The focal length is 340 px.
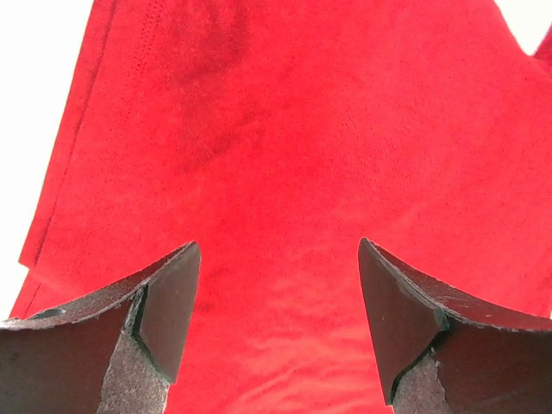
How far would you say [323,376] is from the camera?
356 millimetres

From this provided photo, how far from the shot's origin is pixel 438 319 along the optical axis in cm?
7.3

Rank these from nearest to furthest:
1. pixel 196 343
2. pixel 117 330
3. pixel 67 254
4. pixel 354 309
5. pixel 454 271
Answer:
pixel 117 330 < pixel 67 254 < pixel 196 343 < pixel 354 309 < pixel 454 271

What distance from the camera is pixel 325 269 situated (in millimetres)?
319

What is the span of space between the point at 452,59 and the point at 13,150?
35.2 cm

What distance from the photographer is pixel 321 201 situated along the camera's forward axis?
29.7 centimetres

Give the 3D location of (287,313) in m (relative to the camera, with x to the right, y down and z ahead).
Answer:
(0.006, 0.099, 0.317)

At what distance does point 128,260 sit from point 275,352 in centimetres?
16.5

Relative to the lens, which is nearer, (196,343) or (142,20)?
(142,20)

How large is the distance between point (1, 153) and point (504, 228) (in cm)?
48.1

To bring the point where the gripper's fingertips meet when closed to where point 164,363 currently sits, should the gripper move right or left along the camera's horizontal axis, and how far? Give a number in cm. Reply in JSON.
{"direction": "left", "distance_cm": 3.5}

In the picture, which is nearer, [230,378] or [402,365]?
[402,365]

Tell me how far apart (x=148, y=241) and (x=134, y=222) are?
0.018 meters

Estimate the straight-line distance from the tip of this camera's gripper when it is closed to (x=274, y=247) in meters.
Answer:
0.144

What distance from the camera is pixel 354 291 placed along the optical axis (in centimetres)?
34.0

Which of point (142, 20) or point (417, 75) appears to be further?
point (417, 75)

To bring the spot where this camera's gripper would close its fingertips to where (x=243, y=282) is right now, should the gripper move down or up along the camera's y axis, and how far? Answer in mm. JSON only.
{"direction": "down", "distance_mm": 45}

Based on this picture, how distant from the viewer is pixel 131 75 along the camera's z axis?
0.714 feet

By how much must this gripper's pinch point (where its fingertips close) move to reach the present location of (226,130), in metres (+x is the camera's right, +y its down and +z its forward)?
(-0.039, -0.076, 0.101)

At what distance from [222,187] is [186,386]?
0.601 feet

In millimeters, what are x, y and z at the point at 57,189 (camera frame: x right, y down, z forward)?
(-149, -13, 223)

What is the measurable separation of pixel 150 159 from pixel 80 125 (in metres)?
0.047

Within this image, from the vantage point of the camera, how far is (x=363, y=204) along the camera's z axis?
314 millimetres

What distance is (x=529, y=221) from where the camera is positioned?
0.411 metres

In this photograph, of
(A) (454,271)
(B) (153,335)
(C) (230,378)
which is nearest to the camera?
(B) (153,335)

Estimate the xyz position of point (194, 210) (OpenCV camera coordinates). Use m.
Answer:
(-0.066, 0.001, 0.258)

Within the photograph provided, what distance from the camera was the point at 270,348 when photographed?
0.321 m
